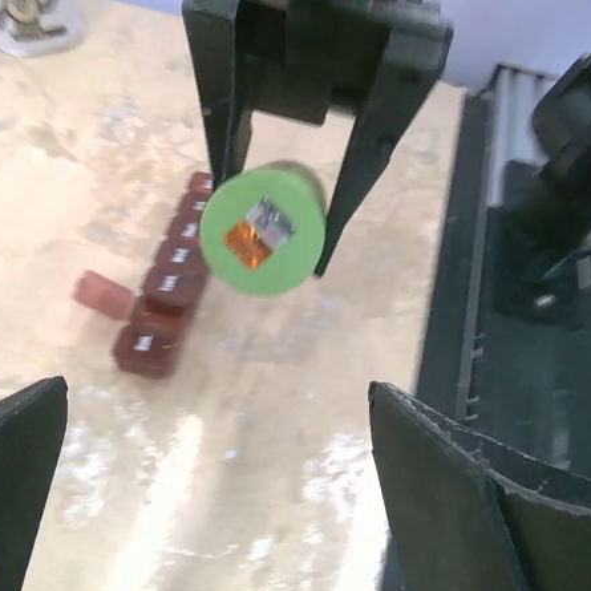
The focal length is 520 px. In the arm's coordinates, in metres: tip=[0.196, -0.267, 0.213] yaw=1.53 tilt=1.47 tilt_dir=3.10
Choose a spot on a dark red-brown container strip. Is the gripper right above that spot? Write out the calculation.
Dark red-brown container strip: at (144, 353)
Spot straight below the gripper: (207, 546)
Error right in the picture ≈ -0.048 m
Error up in the picture ≈ 0.117 m
Picture right, in the arm's axes = (cos(yaw), sin(yaw)) = (cos(1.53), sin(1.53)) = (0.041, 0.999)
Picture up, in the arm's axes = (-sin(yaw), cos(yaw)) = (-0.999, 0.041)
Move = error right × picture right + error up × picture up = -0.048 × (0.041, 0.999) + 0.117 × (-0.999, 0.041) = (-0.119, -0.043) m
Target = tip + move = (0.196, -0.267) + (-0.119, -0.043) = (0.077, -0.310) m
Distance to move = √((-0.119)² + (-0.043)²) = 0.127 m
Lined up (within 0.02 m)? 0.127 ≥ 0.02, so no
